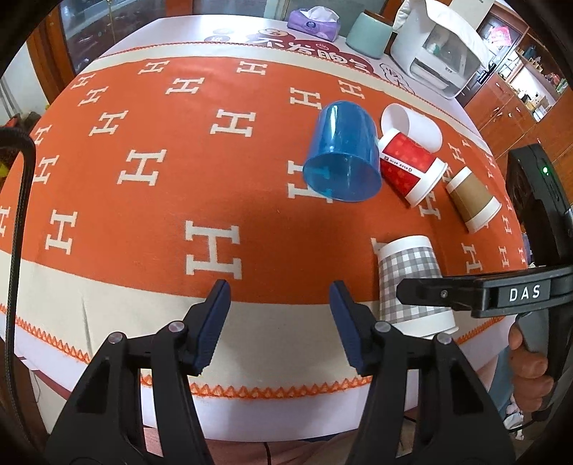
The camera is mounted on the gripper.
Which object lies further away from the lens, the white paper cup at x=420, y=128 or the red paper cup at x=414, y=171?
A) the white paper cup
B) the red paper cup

A

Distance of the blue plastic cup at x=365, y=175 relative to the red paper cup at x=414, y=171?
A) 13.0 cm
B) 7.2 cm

B

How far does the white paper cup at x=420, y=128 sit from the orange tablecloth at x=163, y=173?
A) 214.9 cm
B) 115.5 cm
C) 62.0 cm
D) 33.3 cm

D

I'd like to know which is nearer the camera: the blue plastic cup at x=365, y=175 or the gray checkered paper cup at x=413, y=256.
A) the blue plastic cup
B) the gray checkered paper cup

B

